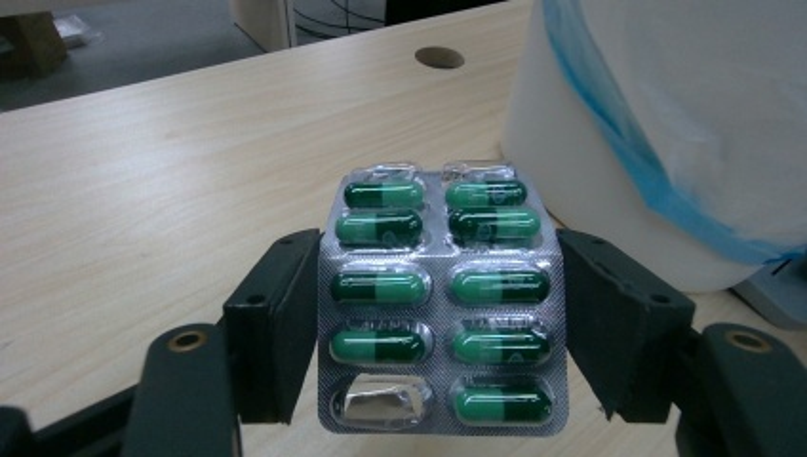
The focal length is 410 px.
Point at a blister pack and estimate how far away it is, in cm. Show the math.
Pixel: (440, 301)
Endpoints: (318, 298), (564, 298)
Size in the image = 564 - 318 = 246 px
True size ~ 5.5 cm
Depth = focal length * true size / size in the image = 410 * 5.5 / 246 = 9.2 cm
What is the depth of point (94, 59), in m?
1.568
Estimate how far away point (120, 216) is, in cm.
23.3
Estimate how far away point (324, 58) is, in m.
0.383
